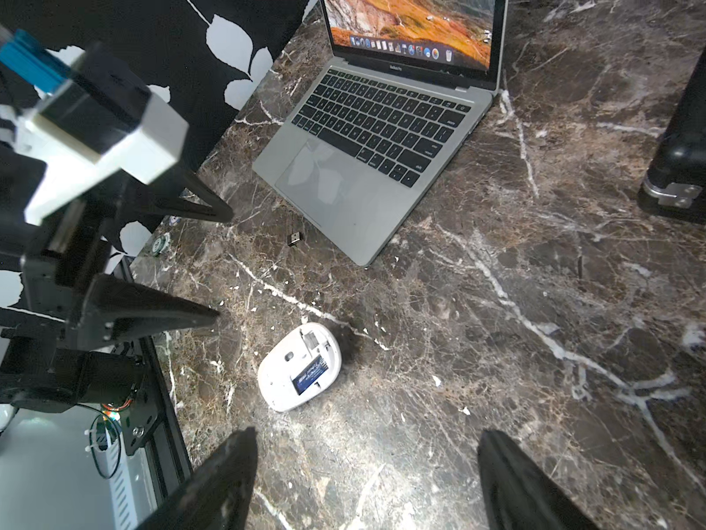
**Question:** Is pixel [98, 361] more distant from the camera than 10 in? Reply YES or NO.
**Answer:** YES

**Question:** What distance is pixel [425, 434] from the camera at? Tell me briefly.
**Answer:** The distance between the lens and pixel [425, 434] is 9.0 in.

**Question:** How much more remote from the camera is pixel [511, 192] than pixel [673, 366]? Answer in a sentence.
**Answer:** The offset in depth of pixel [511, 192] relative to pixel [673, 366] is 3.6 in.

